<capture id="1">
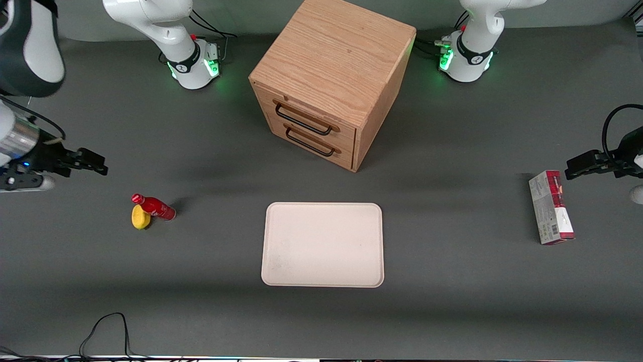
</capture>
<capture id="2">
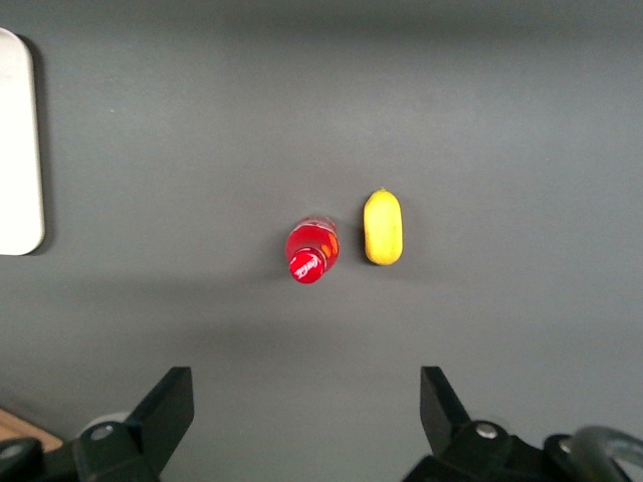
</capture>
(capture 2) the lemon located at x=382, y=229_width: 43 mm
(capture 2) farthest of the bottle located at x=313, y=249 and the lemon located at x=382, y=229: The lemon
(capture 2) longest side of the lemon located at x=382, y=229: 88 mm
